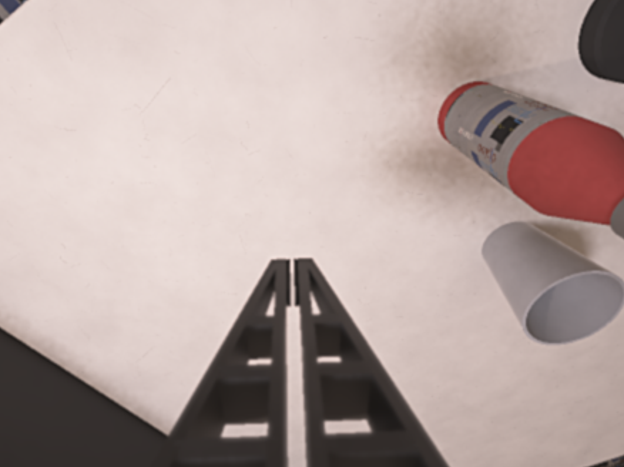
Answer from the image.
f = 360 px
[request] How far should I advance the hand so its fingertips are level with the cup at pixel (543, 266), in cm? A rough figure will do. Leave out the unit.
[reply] 16
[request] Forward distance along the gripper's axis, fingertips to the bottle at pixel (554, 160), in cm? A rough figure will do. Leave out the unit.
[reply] 9
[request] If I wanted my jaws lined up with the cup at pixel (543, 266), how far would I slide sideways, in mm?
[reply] right: 222
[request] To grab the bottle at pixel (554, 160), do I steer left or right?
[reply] right
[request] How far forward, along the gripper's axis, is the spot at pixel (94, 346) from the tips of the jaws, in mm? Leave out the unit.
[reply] 227
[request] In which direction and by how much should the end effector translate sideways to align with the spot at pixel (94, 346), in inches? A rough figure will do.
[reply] left: 9
